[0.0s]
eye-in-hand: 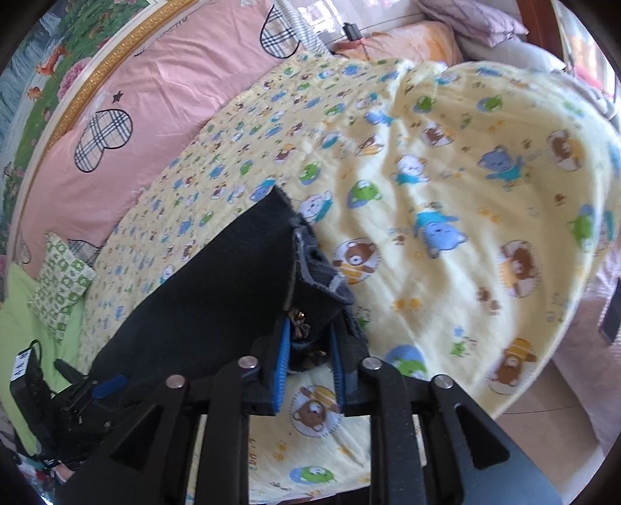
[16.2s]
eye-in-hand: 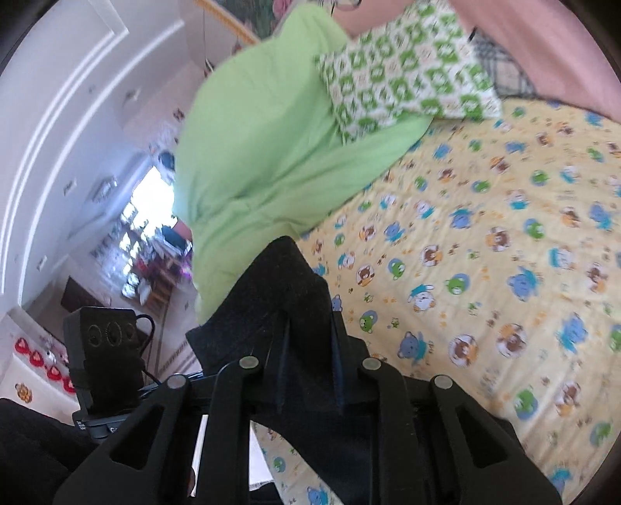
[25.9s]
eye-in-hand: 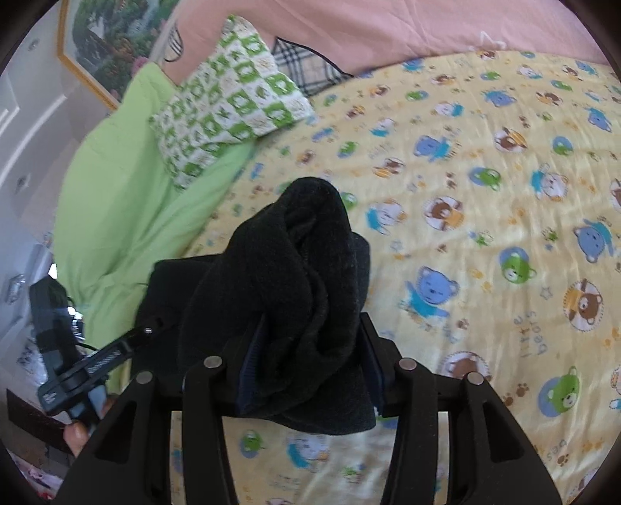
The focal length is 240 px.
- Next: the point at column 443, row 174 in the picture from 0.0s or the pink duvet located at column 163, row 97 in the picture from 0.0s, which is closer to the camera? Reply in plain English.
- Should be the point at column 443, row 174 in the picture from 0.0s.
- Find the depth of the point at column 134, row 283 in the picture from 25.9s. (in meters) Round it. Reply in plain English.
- Around 0.40 m.
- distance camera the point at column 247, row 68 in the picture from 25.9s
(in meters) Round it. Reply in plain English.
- Around 0.30 m.
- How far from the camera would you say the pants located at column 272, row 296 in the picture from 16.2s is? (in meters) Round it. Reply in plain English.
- About 0.11 m from the camera.
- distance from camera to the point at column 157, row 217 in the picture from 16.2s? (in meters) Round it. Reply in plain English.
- Roughly 3.68 m.
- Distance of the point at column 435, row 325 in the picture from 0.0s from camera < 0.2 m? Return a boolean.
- true
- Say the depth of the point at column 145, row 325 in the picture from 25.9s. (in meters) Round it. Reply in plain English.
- Roughly 0.18 m.
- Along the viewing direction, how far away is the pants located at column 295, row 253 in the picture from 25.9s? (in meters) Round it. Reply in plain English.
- Close to 0.10 m.
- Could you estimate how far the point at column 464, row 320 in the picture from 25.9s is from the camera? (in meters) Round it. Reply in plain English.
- 0.12 m or so.
